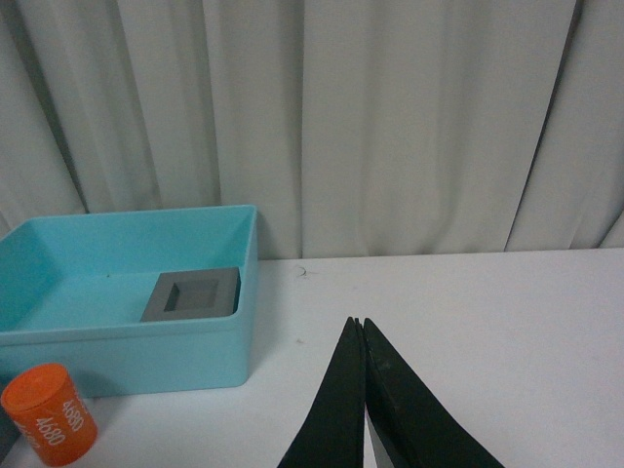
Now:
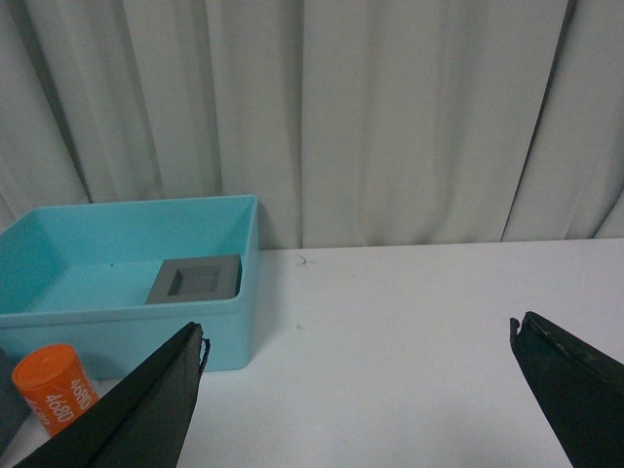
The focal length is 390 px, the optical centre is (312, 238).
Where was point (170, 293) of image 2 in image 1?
[166, 309]
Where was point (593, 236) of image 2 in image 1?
[598, 246]
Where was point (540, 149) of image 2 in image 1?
[545, 158]
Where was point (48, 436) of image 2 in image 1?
[38, 459]
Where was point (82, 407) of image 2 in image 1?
[74, 429]
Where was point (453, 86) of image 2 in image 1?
[457, 94]
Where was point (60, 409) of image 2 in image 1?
[51, 432]
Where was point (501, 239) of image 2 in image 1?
[505, 249]
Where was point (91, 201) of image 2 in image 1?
[87, 211]
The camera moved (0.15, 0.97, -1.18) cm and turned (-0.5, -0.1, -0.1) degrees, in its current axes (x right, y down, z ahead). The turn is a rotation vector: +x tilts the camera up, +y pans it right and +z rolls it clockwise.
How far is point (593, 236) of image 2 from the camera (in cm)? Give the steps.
Match in image 1: (598, 246)
Lens distortion: small
With the camera's turn undone = (598, 246) rotated by (0.5, 0.1, 0.1) degrees = (599, 243)
Disparity in y = 243 - 236 = 7 px, too small to triangulate
Estimated depth ~ 62.5 cm
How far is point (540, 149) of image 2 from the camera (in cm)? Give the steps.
Match in image 1: (545, 158)
Lens distortion: small
With the camera's turn undone = (545, 158) rotated by (0.5, 0.1, 0.1) degrees = (546, 155)
Disparity in x = 546 - 540 = 6 px, too small to triangulate
Estimated depth ~ 52.1 cm
